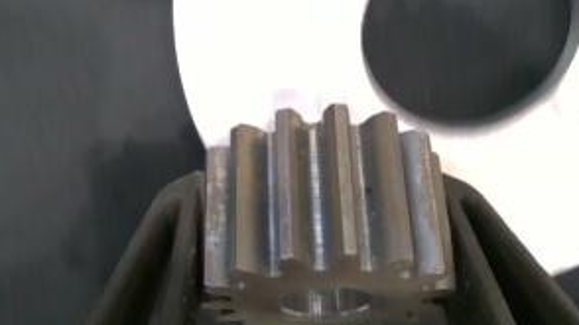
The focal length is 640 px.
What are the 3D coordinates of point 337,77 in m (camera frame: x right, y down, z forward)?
(0.012, -0.020, 0.161)

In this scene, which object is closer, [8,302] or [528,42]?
[528,42]

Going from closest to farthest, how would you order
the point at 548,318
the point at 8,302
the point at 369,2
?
the point at 548,318 → the point at 369,2 → the point at 8,302

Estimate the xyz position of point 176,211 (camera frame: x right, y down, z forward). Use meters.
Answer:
(-0.019, 0.008, 0.105)

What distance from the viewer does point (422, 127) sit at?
16.5 centimetres

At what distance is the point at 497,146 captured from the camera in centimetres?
16.5

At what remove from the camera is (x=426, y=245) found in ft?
0.321

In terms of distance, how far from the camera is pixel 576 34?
158mm

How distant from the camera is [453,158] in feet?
0.547

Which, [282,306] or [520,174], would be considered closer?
[282,306]

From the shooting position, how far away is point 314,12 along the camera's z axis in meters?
0.156

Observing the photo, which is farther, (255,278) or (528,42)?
(528,42)

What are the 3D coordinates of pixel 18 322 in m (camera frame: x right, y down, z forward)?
(-0.082, 0.048, 0.186)

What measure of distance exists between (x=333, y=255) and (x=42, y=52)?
105mm

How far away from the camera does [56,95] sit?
164mm

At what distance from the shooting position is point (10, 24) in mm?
159

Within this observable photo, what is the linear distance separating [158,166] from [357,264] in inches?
3.53

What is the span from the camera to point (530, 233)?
0.171 m

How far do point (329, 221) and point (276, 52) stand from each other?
73 millimetres

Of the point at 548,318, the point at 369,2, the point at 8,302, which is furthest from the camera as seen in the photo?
the point at 8,302

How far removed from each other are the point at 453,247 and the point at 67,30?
11.0 centimetres

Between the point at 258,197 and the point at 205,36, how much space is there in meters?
0.068

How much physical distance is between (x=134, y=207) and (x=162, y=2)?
0.180 ft
